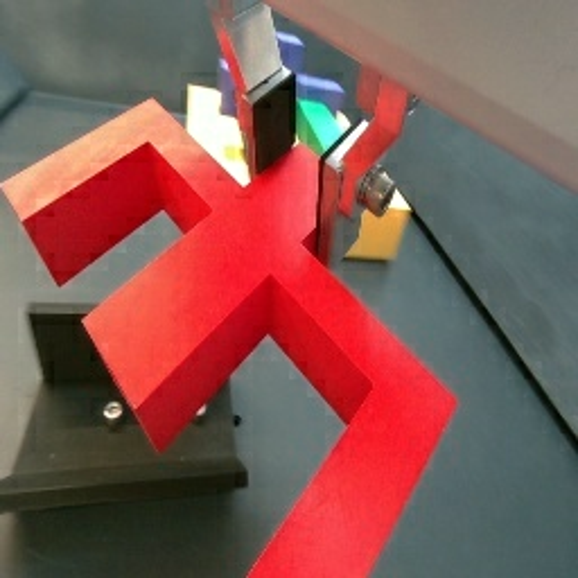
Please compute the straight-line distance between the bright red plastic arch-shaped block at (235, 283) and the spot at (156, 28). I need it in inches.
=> It's about 20.2 in.
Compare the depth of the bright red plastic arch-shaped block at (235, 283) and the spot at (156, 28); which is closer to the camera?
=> That's the bright red plastic arch-shaped block at (235, 283).
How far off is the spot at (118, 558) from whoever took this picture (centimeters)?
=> It's roughly 17.6 cm from the lens.
